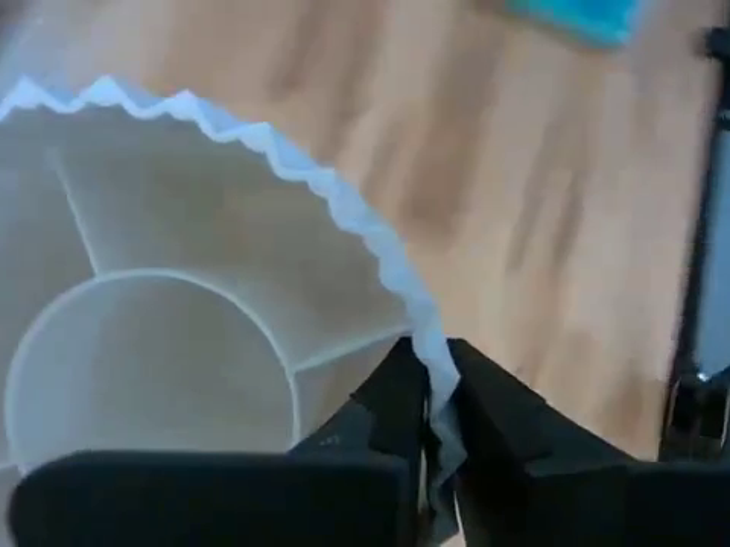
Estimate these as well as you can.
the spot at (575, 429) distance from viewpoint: 0.064 metres
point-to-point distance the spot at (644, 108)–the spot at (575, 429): 0.417 metres
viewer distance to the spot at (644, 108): 0.393 metres
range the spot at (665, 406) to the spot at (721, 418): 0.039 metres
